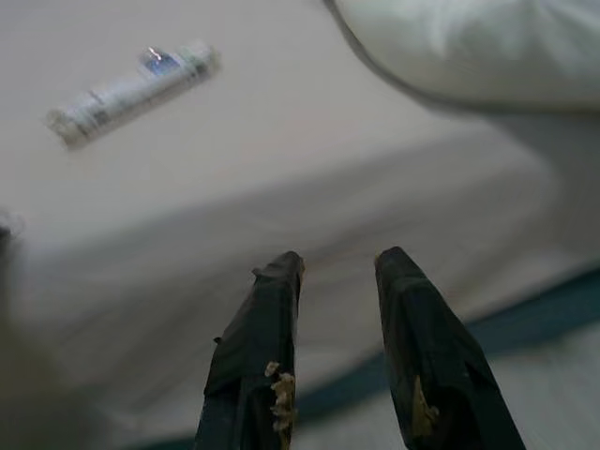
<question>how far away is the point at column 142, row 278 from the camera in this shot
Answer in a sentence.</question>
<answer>It's roughly 0.233m from the lens.</answer>
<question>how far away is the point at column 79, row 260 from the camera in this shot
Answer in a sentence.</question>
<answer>It's roughly 0.228m from the lens.</answer>
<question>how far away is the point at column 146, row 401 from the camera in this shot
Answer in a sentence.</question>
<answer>It's roughly 0.301m from the lens.</answer>
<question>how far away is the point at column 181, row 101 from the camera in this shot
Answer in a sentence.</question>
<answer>It's roughly 0.317m from the lens.</answer>
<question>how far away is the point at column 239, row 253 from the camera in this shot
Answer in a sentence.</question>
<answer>It's roughly 0.236m from the lens.</answer>
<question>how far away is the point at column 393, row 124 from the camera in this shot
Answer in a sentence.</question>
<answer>It's roughly 0.269m from the lens.</answer>
